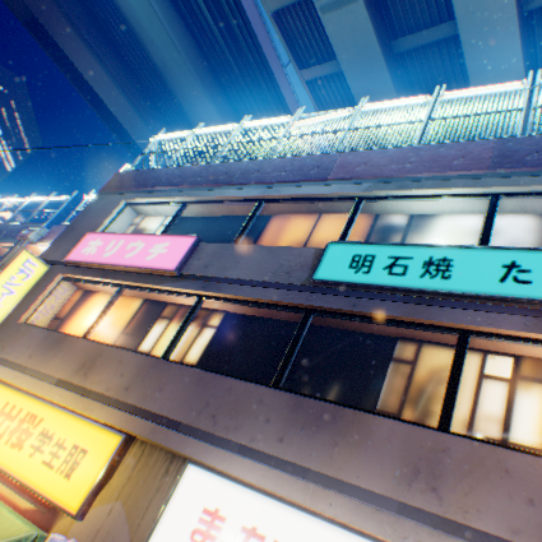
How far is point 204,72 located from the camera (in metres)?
26.1

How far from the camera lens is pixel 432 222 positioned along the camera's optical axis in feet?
26.5

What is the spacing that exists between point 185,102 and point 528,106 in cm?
2014

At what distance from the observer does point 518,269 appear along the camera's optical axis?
5764 millimetres

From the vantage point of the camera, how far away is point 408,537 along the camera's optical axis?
4.38m

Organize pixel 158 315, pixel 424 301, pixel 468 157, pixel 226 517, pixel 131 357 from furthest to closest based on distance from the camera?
pixel 158 315, pixel 131 357, pixel 468 157, pixel 424 301, pixel 226 517

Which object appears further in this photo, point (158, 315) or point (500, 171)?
point (158, 315)

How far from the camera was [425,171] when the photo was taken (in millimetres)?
8200

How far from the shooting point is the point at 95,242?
12.3 m

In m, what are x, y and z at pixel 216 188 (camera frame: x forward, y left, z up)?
(11.65, 1.44, 2.26)

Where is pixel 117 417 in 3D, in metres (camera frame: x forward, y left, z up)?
(7.69, 2.71, -2.67)

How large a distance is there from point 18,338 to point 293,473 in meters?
8.63

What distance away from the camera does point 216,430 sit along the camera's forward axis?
6.53 m

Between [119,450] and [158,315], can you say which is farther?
[158,315]

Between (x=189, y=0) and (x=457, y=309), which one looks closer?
(x=457, y=309)

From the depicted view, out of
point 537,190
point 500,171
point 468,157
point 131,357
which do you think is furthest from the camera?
point 131,357

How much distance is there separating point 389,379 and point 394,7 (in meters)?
17.8

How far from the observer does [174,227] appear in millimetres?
12616

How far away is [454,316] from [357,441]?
2334mm

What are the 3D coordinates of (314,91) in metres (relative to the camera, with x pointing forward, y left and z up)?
(23.18, -2.56, 10.05)

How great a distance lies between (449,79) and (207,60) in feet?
48.5

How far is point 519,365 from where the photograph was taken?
554cm

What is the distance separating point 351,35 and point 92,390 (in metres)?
17.3
